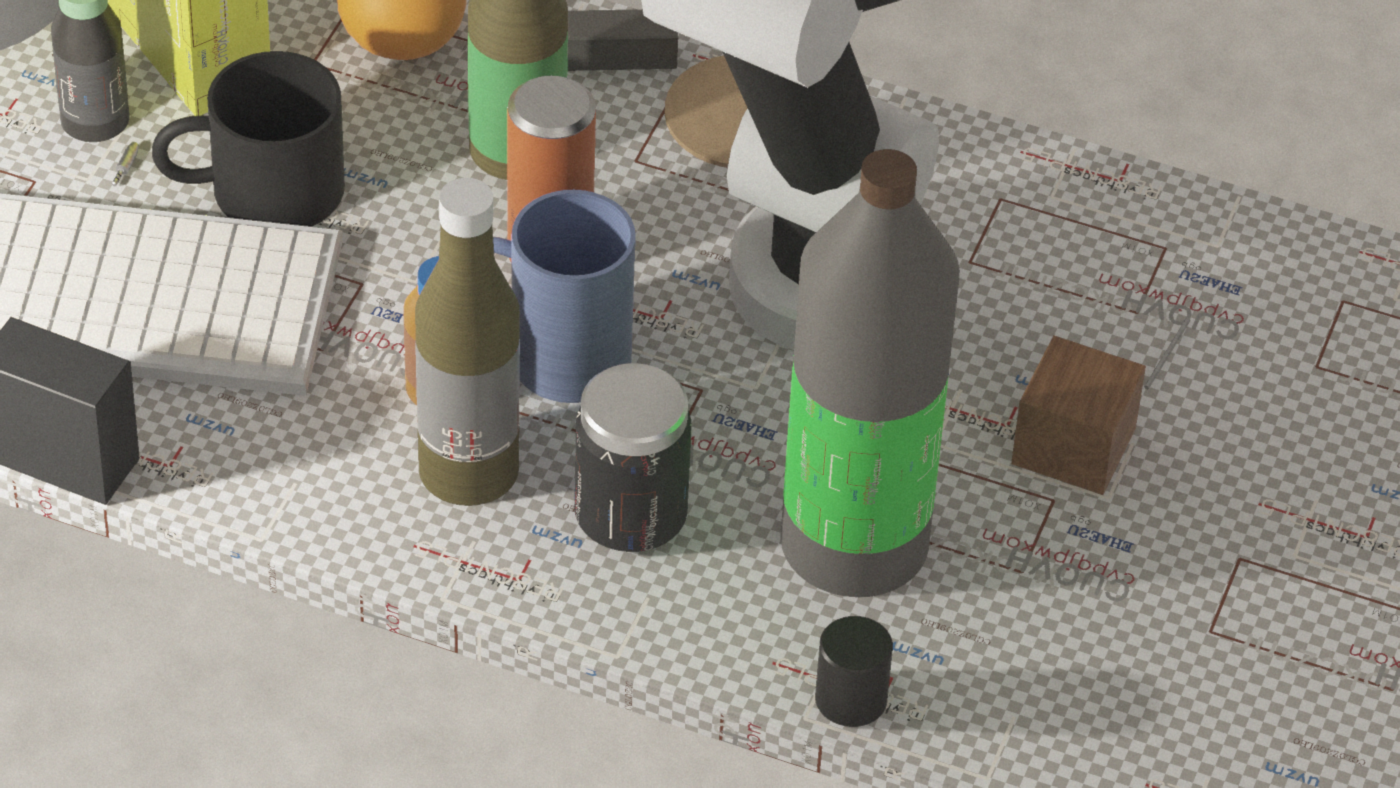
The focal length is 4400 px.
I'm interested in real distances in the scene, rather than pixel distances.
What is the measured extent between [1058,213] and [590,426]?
413mm

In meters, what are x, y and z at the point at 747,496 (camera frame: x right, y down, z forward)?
(0.028, 0.061, 2.613)

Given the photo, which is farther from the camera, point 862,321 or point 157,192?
point 157,192

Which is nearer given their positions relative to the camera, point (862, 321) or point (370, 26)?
point (862, 321)

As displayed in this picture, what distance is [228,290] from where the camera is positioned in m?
2.689

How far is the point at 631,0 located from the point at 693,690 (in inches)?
62.14

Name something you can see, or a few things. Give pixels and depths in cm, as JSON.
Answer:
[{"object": "block", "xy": [619, 41], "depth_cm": 283.0}, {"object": "cylinder", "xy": [853, 671], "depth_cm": 246.3}]

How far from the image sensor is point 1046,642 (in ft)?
8.357

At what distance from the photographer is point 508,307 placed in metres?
2.503

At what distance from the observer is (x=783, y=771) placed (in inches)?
134.91

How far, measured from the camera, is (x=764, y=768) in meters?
3.428

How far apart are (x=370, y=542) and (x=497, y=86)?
31.9cm

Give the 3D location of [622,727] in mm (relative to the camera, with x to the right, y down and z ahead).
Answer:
(-61, 262, 3450)

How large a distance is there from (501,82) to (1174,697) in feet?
1.880

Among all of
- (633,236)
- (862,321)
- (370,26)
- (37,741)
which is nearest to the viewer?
(862,321)

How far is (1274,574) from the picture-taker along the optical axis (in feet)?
8.487

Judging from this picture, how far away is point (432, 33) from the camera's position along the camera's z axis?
281.0cm

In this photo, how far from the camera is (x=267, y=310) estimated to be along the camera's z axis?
2677mm
